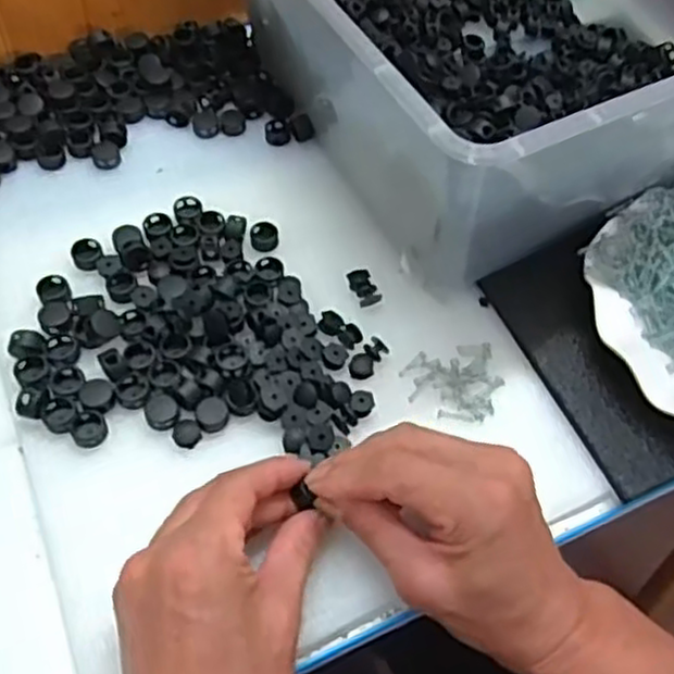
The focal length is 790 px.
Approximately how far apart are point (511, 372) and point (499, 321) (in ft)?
0.115

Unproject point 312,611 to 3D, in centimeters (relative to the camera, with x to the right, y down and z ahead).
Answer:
(-1.0, 12.8, 37.6)

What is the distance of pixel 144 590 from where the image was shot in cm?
31.6

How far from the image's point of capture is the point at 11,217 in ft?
1.580

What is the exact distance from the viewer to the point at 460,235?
16.21 inches

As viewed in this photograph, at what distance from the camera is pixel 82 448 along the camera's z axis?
0.410 meters

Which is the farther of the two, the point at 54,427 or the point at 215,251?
the point at 215,251

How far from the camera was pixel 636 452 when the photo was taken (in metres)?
0.409

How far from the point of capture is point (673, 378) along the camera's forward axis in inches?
16.62

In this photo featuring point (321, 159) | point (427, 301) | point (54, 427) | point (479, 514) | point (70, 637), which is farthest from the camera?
point (321, 159)

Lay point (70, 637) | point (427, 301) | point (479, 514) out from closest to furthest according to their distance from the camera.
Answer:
point (479, 514) < point (70, 637) < point (427, 301)

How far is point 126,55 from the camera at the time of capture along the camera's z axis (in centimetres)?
55.5

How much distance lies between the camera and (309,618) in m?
0.375

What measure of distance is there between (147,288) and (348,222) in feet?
0.410

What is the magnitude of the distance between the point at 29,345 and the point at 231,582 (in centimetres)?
18.6

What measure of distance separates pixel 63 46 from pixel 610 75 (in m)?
0.387

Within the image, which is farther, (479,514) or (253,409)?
(253,409)

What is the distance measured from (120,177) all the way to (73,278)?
81 mm

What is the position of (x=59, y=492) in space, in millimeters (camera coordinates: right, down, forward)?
(-134, 75, 401)

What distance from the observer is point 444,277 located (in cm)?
47.2

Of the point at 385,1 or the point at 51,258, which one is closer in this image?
the point at 51,258

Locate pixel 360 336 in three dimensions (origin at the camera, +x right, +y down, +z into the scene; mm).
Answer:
(14, -1, 441)

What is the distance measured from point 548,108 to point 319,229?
0.554ft
